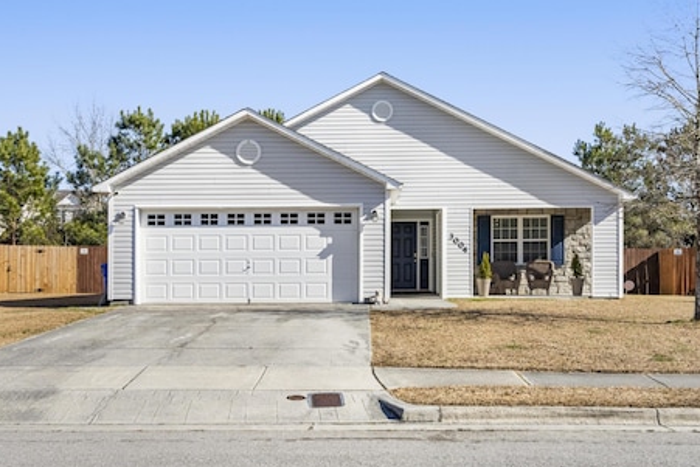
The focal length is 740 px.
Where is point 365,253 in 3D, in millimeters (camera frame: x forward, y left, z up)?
(18782, -393, -515)

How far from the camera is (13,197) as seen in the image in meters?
36.5

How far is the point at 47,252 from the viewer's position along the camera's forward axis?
94.9 ft

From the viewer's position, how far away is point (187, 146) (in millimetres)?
18802

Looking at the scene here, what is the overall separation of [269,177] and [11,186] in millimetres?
23585

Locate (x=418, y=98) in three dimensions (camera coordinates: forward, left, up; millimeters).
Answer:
(22409, -2064, 4087)

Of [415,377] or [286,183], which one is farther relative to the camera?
[286,183]

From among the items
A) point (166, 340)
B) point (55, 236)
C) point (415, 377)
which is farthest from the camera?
point (55, 236)

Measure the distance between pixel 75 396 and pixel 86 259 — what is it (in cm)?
2106

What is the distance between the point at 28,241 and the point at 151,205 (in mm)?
22056

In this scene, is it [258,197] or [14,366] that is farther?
[258,197]

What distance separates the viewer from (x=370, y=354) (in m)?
11.6

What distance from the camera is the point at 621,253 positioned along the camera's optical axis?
22.5m

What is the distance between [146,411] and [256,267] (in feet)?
34.0

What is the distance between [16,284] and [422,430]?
2587 cm

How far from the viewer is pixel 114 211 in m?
18.6

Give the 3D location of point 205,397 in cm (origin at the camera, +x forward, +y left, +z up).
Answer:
(887, 175, -199)

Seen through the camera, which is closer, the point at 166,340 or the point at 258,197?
the point at 166,340

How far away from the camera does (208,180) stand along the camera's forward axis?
18809 millimetres

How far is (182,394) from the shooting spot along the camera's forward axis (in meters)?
8.98

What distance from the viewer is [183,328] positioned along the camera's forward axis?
46.9 feet

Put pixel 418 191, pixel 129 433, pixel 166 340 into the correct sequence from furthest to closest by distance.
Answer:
pixel 418 191
pixel 166 340
pixel 129 433

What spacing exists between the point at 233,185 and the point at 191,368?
8941mm
